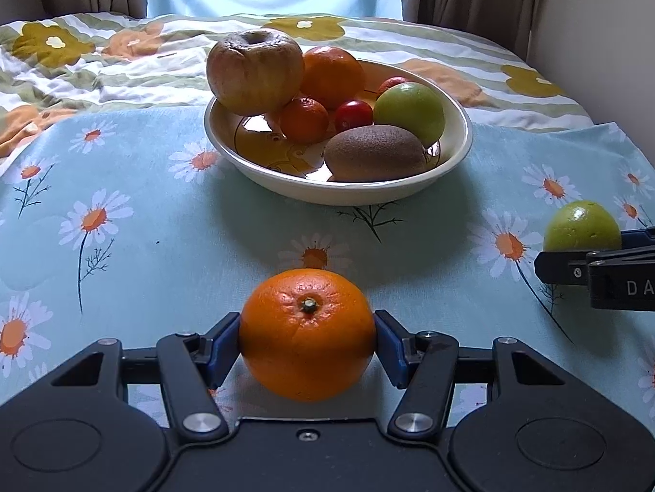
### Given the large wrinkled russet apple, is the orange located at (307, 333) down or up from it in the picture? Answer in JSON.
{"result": "down"}

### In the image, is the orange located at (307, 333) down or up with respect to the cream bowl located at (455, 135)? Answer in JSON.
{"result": "down"}

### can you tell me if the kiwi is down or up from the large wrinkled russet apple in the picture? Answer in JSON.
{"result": "down"}

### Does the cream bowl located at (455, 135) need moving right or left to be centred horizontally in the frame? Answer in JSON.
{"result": "left"}

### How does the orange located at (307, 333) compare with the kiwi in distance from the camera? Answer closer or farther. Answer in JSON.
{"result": "closer"}

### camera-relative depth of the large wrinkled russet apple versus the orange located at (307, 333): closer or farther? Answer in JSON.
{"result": "farther"}

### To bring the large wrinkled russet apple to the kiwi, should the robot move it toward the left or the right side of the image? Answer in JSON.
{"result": "right"}

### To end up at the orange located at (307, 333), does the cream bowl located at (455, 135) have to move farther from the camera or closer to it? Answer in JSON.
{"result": "closer"}

